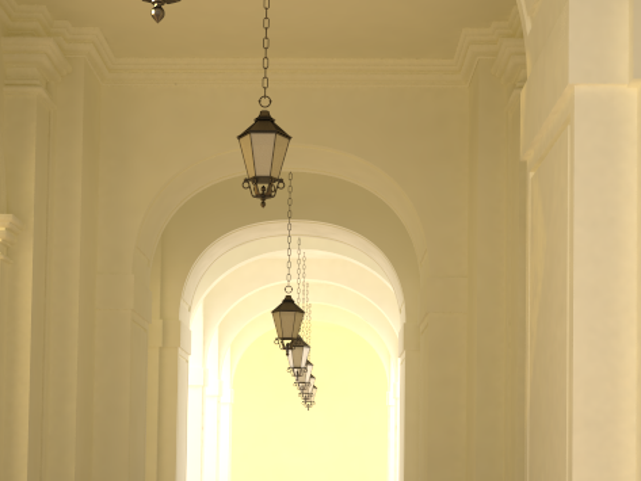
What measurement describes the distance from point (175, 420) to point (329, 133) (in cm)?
610

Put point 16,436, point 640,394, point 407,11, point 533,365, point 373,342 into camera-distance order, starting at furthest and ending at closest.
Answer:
1. point 373,342
2. point 407,11
3. point 16,436
4. point 533,365
5. point 640,394

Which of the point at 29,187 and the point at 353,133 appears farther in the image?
the point at 353,133

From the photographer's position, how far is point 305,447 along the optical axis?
4028 cm

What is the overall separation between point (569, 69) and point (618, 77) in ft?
0.78

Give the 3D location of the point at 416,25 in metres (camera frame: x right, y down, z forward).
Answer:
(1.06, -2.34, 13.63)

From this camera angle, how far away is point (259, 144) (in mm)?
10859

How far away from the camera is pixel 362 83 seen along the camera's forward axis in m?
14.8

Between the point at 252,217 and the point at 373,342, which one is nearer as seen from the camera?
the point at 252,217

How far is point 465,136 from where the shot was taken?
14.7 metres

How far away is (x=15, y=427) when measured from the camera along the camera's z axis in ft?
40.5

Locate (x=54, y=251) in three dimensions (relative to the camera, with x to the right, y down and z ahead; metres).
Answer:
(-3.01, 0.13, 13.49)

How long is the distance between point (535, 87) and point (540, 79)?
0.13m

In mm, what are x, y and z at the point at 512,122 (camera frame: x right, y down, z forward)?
(2104, -1263, 13394)

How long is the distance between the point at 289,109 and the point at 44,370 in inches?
173

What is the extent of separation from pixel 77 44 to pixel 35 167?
171 centimetres

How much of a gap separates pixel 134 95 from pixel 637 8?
9740 millimetres

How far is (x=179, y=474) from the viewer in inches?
742

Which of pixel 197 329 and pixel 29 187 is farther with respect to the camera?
pixel 197 329

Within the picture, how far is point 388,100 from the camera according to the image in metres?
14.8

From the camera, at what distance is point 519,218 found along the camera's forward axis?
41.7 feet

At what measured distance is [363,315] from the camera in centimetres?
3182

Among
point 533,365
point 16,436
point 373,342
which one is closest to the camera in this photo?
point 533,365
